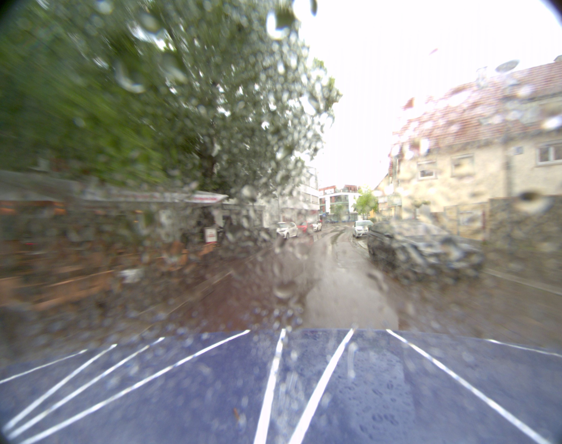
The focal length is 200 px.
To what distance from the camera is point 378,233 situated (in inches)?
305

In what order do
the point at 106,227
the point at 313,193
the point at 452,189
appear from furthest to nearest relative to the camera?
the point at 313,193
the point at 452,189
the point at 106,227

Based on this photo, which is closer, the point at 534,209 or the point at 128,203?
the point at 128,203

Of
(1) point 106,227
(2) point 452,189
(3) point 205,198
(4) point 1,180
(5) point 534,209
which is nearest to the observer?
(4) point 1,180

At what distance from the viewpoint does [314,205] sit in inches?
1389

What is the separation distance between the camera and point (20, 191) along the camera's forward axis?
5749 millimetres

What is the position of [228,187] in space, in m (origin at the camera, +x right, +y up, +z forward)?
(-2.77, 1.80, 10.85)

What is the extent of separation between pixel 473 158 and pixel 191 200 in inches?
646

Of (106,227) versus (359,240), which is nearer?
(106,227)

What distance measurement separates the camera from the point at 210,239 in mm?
8937

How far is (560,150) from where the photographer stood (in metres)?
12.3

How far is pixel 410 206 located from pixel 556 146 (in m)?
7.33

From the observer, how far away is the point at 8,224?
7985mm

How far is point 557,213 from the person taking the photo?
24.8ft

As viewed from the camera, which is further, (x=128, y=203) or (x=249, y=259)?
(x=249, y=259)

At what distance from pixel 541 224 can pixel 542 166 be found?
637cm

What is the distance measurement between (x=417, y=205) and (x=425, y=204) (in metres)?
0.76

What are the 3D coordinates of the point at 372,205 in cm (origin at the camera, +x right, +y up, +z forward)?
(1228, 219, 2706)

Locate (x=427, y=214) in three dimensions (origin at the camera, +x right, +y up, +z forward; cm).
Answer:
(942, 45, 1291)

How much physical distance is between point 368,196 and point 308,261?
72.3 feet

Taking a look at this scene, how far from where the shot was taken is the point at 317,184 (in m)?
38.3

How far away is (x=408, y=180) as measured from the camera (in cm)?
1438

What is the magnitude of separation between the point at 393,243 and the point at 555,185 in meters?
13.0
